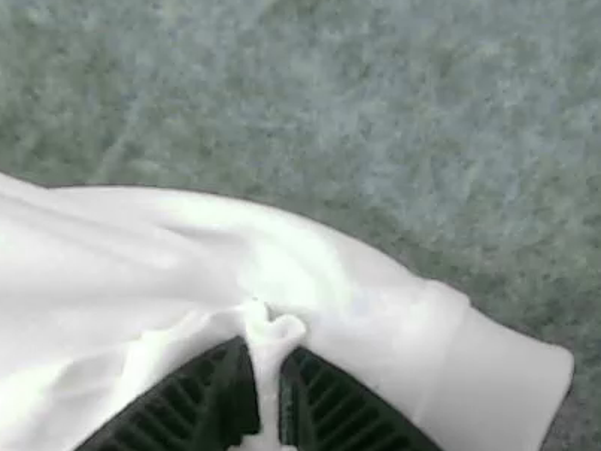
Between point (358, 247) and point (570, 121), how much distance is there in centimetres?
3.7

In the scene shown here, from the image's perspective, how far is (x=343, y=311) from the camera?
0.367ft

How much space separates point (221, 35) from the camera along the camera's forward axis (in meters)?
0.102

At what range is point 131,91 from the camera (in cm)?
10.5

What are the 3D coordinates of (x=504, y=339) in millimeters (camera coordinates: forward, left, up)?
(114, -35, -19)

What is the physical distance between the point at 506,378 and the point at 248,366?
0.044 m

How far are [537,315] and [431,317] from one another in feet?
0.059

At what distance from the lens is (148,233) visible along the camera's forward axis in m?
0.110

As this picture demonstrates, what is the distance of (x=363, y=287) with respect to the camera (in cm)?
11.1

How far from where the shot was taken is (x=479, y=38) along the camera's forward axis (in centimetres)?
10.1

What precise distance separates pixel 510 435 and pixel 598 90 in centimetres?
5.9

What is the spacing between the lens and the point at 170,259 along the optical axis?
11.0 cm

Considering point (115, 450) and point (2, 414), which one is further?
point (2, 414)

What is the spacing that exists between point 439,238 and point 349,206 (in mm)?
16

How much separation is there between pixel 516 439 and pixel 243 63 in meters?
0.078

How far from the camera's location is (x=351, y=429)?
99mm

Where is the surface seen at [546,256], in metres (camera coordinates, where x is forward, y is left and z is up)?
(0.111, -0.040, -0.005)

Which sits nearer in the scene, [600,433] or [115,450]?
[115,450]

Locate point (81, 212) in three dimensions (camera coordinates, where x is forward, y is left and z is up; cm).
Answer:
(11.0, 3.5, 0.2)

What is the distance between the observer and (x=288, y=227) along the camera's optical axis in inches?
4.29
